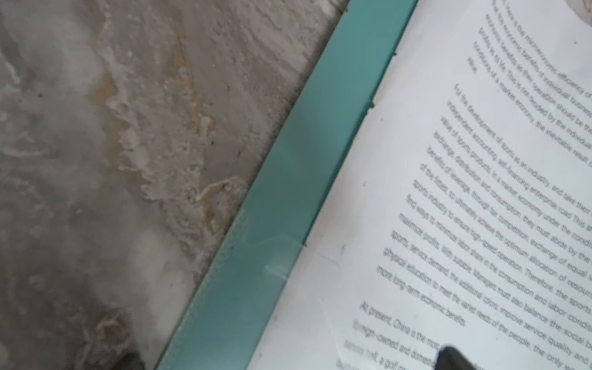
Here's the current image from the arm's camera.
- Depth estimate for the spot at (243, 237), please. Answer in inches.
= 4.4
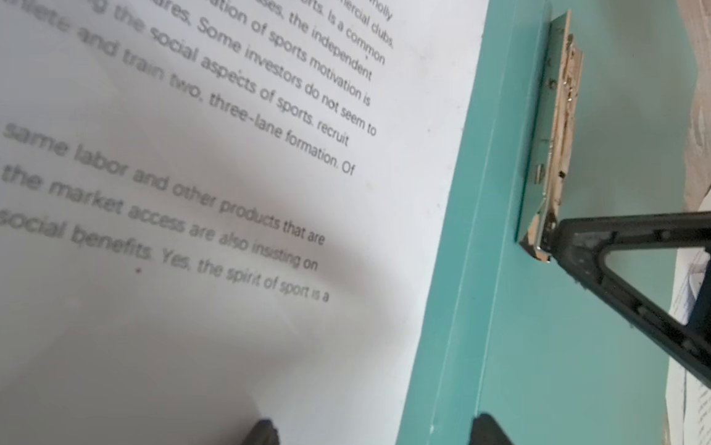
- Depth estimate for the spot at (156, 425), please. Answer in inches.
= 3.4
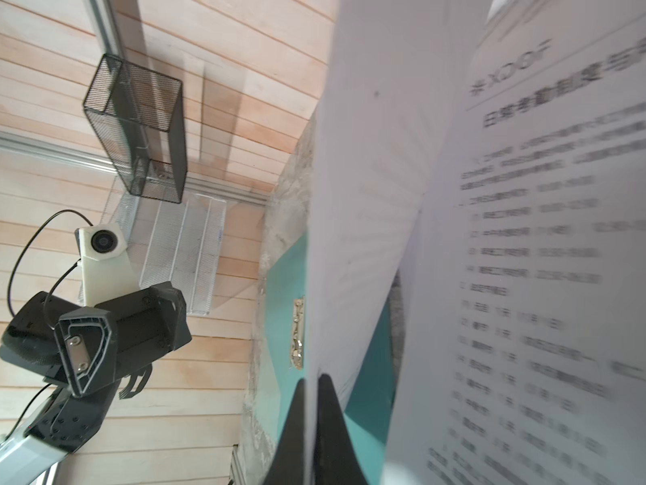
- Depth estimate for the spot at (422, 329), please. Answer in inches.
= 7.6
